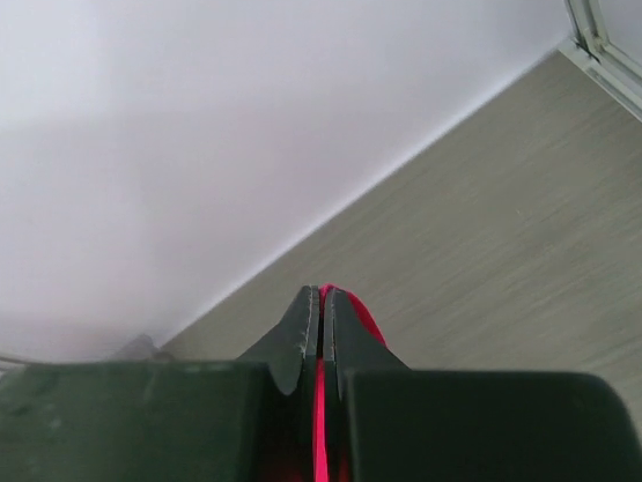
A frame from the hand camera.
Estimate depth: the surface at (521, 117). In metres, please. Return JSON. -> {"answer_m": 0.650}
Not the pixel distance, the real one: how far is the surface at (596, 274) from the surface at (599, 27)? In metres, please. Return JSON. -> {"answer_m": 0.360}
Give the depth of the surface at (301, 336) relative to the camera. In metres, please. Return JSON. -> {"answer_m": 0.096}
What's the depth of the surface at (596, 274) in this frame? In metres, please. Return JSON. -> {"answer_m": 0.508}
